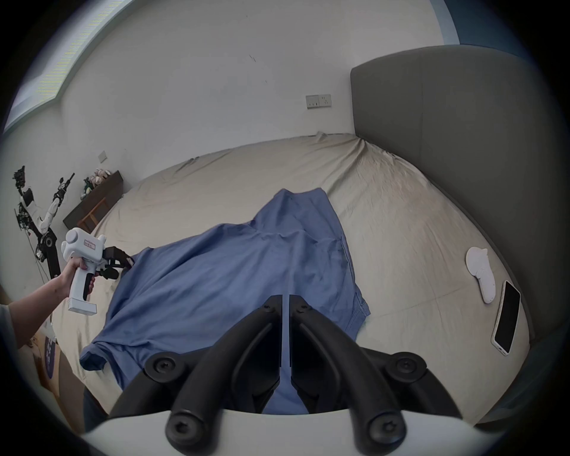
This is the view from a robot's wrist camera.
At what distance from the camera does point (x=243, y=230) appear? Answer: Approximately 39.5 cm.
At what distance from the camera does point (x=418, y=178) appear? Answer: Approximately 47.1 cm.
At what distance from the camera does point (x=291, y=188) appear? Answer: Approximately 51.8 cm.
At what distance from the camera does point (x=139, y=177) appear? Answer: Approximately 122.7 cm.
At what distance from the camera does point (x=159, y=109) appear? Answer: Approximately 86.4 cm.
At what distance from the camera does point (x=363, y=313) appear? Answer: Approximately 20.9 cm.
